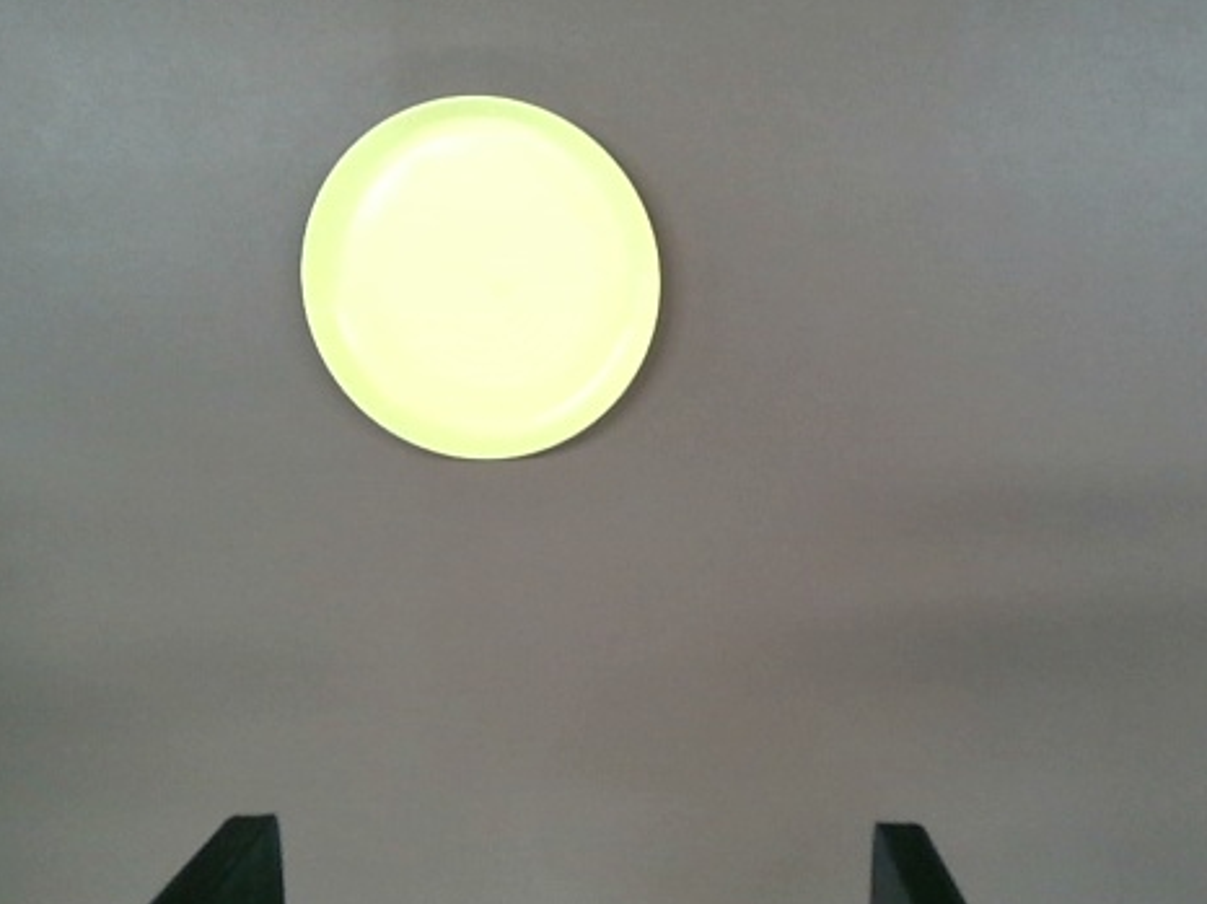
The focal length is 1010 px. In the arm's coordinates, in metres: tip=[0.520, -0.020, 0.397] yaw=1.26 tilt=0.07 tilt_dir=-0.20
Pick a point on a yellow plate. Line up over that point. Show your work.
Yellow plate: pixel (477, 247)
Going straight down, the gripper lands at: (621, 454)
Gap right in the picture ≈ -0.073 m
Gap up in the picture ≈ 0.113 m
Picture right, in the arm's axes = (cos(yaw), sin(yaw)) = (cos(1.26), sin(1.26)) = (0.306, 0.952)
Picture up, in the arm's axes = (-sin(yaw), cos(yaw)) = (-0.952, 0.306)
Move = gap right * picture right + gap up * picture up = -0.073 * (0.306, 0.952) + 0.113 * (-0.952, 0.306) = (-0.130, -0.035) m
New position = tip + move = (0.520, -0.020) + (-0.130, -0.035) = (0.390, -0.055) m
Distance to move = sqrt((-0.130)^2 + (-0.035)^2) = 0.135 m
Lined up to begin with (within 0.02 m)? 0.135 >= 0.02, so no
